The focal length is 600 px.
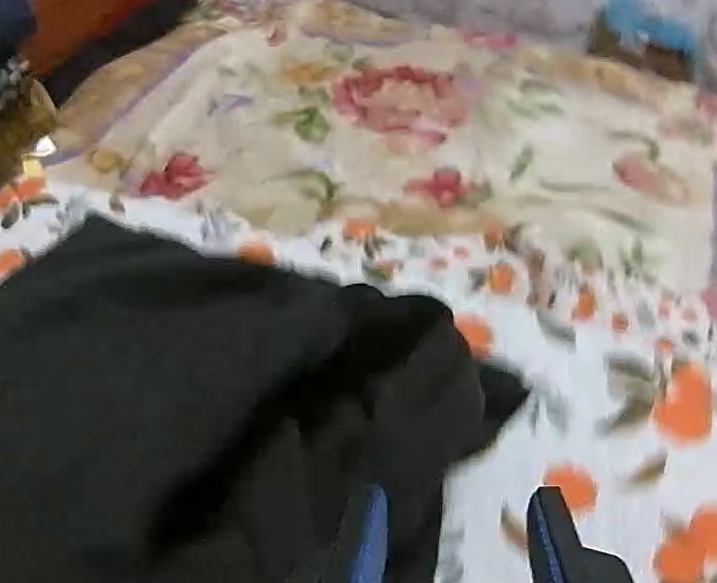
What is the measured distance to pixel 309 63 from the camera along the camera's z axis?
1134mm

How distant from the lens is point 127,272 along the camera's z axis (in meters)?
0.267

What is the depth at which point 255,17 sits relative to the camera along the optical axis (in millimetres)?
1231

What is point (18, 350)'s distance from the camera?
0.253 m

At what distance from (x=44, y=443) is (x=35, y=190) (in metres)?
0.212

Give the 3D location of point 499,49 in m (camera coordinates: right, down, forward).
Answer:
(0.282, -0.520, 1.173)

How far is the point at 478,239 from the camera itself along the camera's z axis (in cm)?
68.5

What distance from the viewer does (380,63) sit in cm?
112.9

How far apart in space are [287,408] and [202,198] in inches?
26.08

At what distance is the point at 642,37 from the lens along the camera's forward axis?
149.7cm

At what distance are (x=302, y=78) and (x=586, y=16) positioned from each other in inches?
44.35

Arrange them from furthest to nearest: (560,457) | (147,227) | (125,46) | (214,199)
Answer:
(125,46), (214,199), (147,227), (560,457)

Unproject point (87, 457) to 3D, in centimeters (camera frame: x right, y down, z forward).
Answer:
(-10.8, 6.1, 21.1)

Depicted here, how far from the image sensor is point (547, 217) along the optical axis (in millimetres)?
752

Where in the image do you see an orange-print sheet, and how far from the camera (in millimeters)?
(665, 482), 200 millimeters

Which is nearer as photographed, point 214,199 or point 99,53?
point 214,199

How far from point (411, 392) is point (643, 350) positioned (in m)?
0.138

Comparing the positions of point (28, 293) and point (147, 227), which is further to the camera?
point (147, 227)
